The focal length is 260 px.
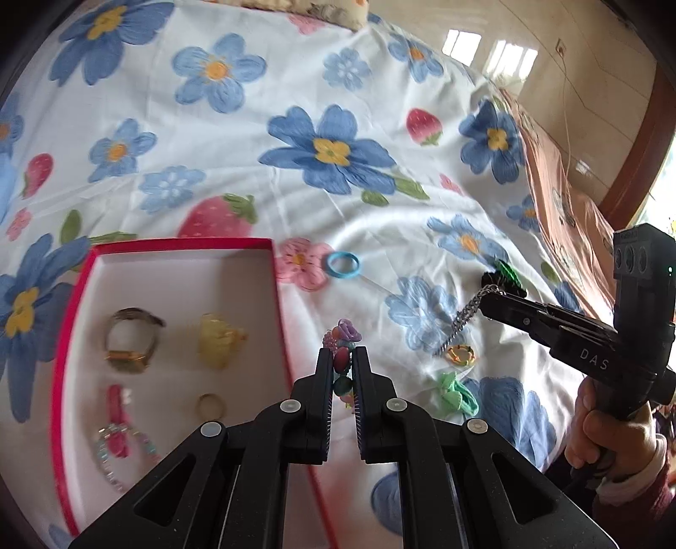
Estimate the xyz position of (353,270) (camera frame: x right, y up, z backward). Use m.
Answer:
(0.013, 0.022, -0.309)

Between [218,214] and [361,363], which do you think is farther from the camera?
[218,214]

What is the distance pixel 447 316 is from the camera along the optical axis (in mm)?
303

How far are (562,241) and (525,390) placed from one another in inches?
32.88

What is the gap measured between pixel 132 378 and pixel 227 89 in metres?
0.48

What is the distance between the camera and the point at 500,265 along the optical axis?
1.282 ft

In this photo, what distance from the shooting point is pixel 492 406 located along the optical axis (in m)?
0.22

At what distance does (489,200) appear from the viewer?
2.076 feet

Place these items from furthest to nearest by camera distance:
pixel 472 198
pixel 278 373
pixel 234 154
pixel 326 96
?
1. pixel 472 198
2. pixel 326 96
3. pixel 234 154
4. pixel 278 373

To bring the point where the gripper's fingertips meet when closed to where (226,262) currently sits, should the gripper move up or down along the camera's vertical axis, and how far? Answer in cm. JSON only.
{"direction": "up", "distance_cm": 6.2}

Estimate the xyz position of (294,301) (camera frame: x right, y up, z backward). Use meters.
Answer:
(-0.050, -0.013, -0.268)

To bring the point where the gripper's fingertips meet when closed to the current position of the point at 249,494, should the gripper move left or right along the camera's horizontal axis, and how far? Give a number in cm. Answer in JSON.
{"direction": "left", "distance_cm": 2.1}

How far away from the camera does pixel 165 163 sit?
33.5 cm

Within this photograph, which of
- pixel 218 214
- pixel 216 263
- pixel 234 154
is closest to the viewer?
pixel 216 263

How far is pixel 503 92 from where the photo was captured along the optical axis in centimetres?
58.8

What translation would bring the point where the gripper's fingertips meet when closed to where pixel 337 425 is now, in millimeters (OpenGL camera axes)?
(-4, -74, -57)

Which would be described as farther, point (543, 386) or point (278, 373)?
point (543, 386)

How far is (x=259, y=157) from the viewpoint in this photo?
0.41 m

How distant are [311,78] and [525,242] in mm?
669

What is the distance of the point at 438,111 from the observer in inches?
21.31

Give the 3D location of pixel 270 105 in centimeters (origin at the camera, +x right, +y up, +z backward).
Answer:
(-14.0, 35.8, -40.1)

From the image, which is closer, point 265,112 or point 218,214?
point 218,214

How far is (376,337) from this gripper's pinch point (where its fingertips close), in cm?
13.5

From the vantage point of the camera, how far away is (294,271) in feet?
0.97

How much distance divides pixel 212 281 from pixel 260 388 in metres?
0.12

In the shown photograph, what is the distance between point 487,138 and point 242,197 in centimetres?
69.9

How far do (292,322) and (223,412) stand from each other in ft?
0.35
